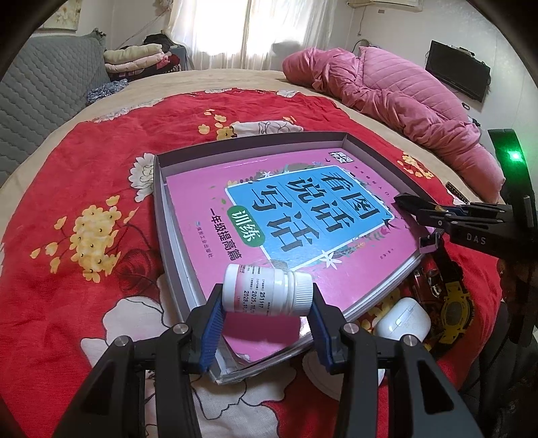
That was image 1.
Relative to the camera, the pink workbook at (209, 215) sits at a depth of 7 inches.
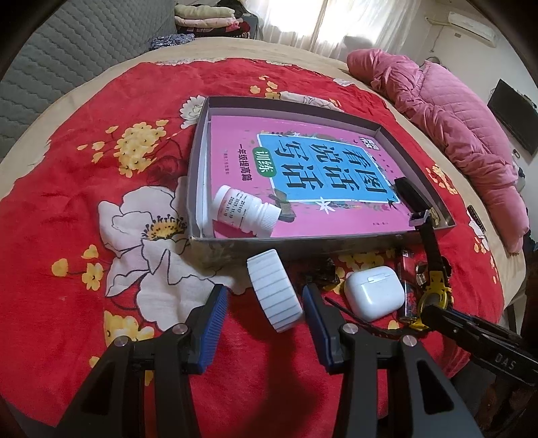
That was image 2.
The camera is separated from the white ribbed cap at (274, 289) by 4 inches.
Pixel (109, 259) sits 5 inches from the camera.
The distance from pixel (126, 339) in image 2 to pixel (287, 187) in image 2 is 7 inches.
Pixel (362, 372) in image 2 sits 2 inches from the camera.
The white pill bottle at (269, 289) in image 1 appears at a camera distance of 4 inches.
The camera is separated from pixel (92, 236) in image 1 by 6 inches.
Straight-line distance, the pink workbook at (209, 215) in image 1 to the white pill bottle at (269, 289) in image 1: 4 inches.
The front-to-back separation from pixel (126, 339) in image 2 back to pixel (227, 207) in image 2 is 3 inches.
